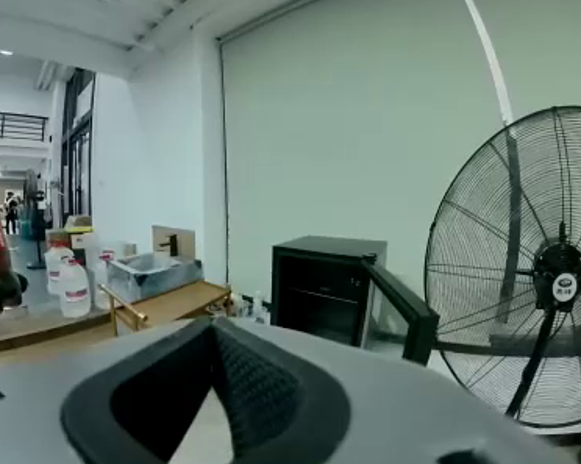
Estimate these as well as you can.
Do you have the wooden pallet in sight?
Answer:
no
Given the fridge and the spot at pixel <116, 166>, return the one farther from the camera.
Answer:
the spot at pixel <116, 166>
